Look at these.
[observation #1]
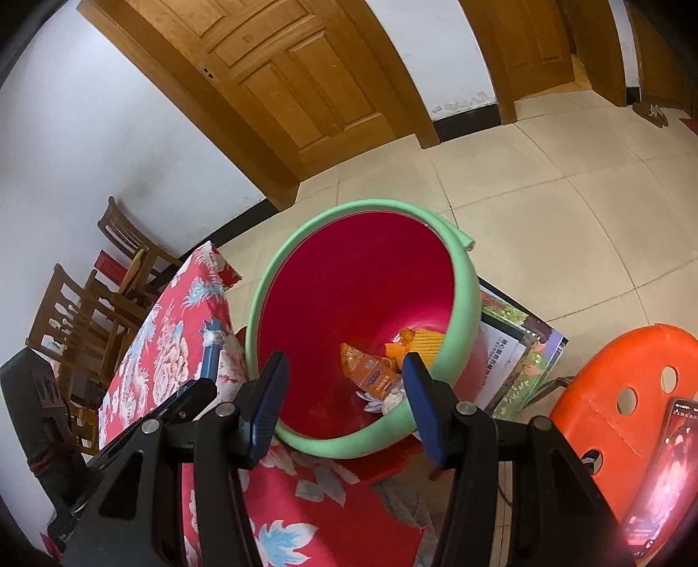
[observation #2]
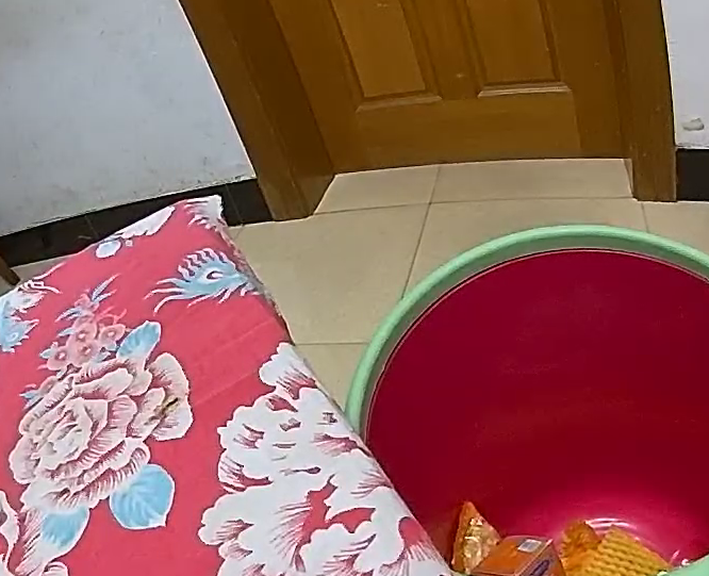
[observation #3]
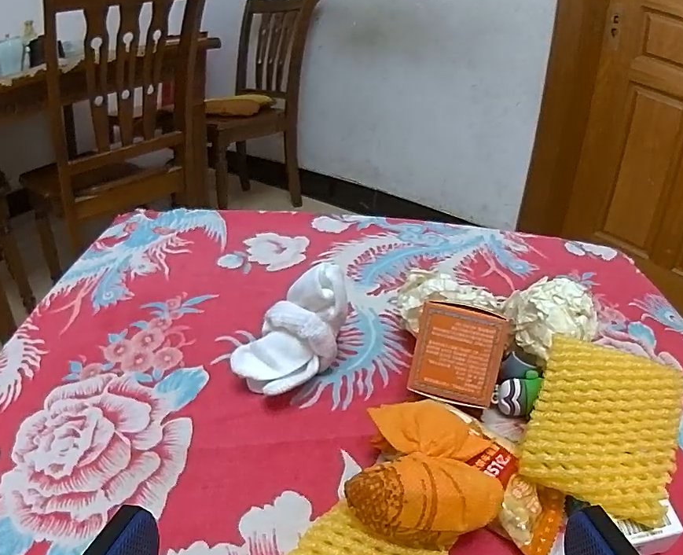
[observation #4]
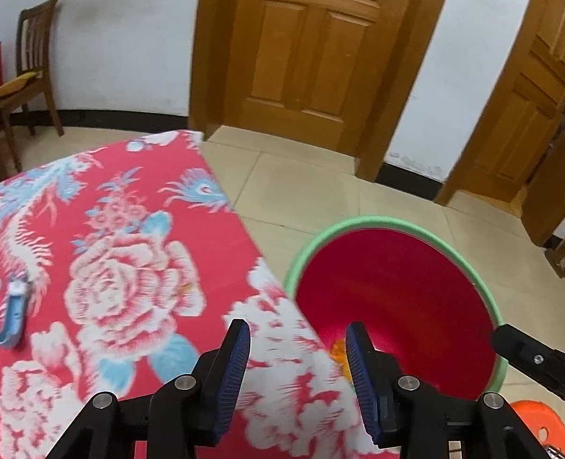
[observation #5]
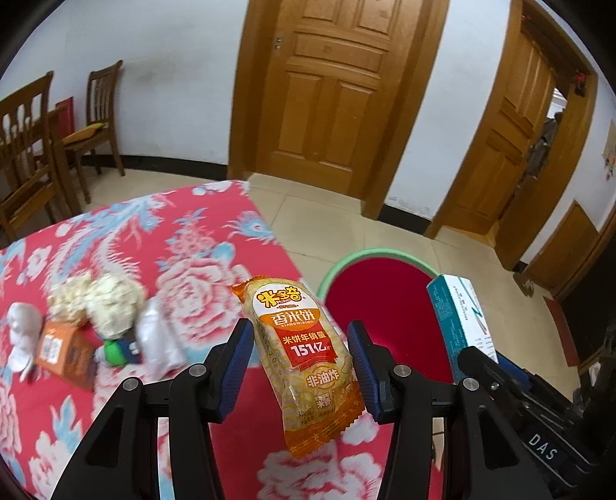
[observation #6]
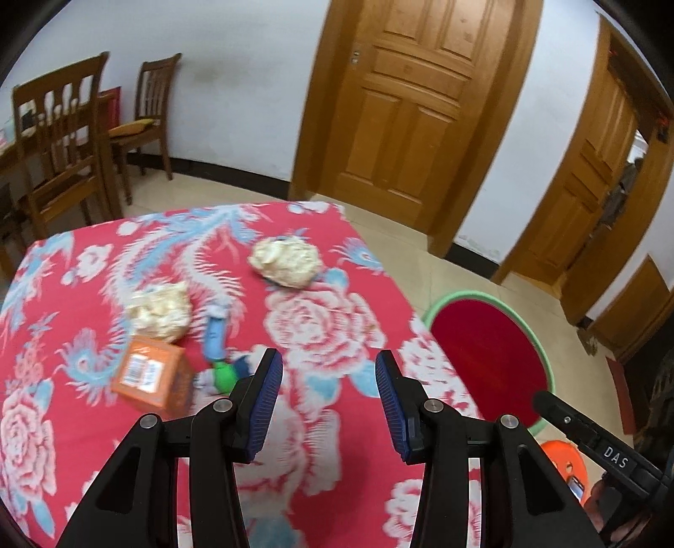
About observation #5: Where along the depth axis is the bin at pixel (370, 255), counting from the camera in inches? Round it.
14
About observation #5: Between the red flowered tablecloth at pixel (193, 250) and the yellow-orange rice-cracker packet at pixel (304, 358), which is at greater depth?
red flowered tablecloth
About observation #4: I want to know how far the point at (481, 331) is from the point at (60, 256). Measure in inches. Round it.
17
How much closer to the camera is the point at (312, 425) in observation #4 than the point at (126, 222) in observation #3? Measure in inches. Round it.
13
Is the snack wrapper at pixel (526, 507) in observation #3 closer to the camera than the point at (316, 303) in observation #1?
Yes.
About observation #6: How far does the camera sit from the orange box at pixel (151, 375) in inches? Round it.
5
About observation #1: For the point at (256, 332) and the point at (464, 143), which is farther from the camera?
point at (464, 143)
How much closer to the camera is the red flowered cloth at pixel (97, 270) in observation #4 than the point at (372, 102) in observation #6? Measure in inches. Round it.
38
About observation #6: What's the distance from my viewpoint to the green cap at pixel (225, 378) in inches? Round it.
7
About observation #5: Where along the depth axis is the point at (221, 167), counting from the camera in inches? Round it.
55
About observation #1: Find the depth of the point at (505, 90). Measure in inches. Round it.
32
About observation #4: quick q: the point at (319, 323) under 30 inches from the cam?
Yes.
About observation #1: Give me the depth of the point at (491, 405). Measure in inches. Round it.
13
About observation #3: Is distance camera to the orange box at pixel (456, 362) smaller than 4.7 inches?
No.
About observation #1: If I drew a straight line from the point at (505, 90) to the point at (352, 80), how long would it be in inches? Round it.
30
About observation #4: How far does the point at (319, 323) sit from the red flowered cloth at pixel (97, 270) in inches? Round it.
13
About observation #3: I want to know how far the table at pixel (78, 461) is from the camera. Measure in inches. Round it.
8
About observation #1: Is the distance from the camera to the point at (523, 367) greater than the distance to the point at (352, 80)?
No.
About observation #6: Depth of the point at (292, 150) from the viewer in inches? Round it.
51
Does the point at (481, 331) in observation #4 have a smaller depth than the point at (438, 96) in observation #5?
Yes.
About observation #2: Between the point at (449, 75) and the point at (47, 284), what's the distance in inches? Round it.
50
